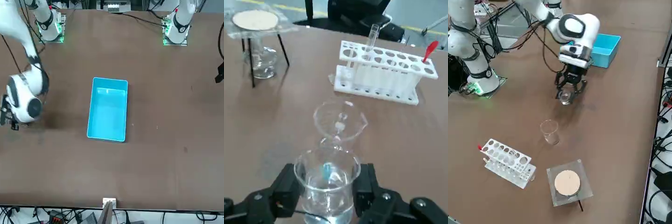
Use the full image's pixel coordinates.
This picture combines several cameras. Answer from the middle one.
Q1. Estimate the distance that separates the white holed rack at pixel (376, 88) and the round-topped stand at pixel (254, 21).
A. 30.8 centimetres
B. 49.4 centimetres
A1. A. 30.8 centimetres

Q2. Estimate the distance that separates the spot at (406, 107) and the spot at (282, 95).
A. 30.3 centimetres
B. 58.3 centimetres
C. 112.1 centimetres
A2. A. 30.3 centimetres

Q3. Estimate the distance that separates the spot at (331, 64) and the spot at (378, 79).
A. 30.5 centimetres
B. 14.8 centimetres
C. 7.1 centimetres
A3. B. 14.8 centimetres

Q4. Estimate the distance that separates the spot at (290, 36) and the spot at (318, 34).
A. 9.1 centimetres
B. 18.8 centimetres
A4. A. 9.1 centimetres

Q5. i need the depth for the spot at (290, 36)
A. 29.6 centimetres
B. 15.2 centimetres
C. 7.8 centimetres
D. 57.8 centimetres
A5. D. 57.8 centimetres

Q6. Depth estimate for the round-topped stand at pixel (254, 21), please.
A. 55.1 centimetres
B. 35.3 centimetres
A6. B. 35.3 centimetres

